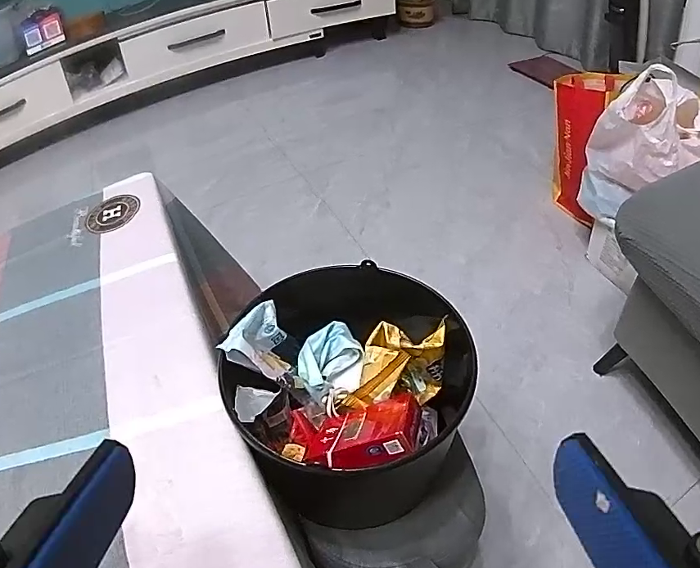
Which is further off, pixel (447,436) or pixel (202,47)? -> pixel (202,47)
Check if pixel (133,424) is closer to camera than pixel (657,536). -> no
depth of pixel (384,241)
(Unit: inches) -> 47.1 inches
Estimate the distance between the camera and pixel (468,399). (Unit: inches) -> 15.6 inches
